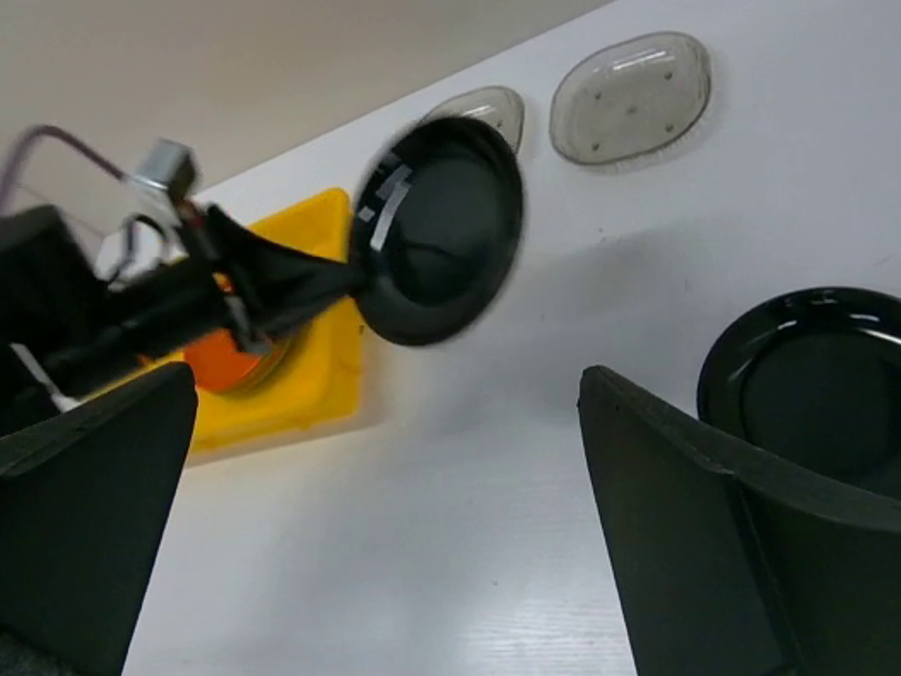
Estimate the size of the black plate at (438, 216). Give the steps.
Physical size ~ 14.4 cm
Edge pixels: (436, 120), (436, 341)
Size in the image = 341 - 120 = 221 px
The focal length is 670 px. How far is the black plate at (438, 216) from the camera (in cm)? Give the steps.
Depth = focal length * physical size / size in the image = 670 * 14.4 / 221 = 43.7 cm
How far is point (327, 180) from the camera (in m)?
0.822
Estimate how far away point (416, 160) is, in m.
0.454
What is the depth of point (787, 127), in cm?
52.0
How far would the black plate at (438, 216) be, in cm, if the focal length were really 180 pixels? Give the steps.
Depth = focal length * physical size / size in the image = 180 * 14.4 / 221 = 11.7 cm
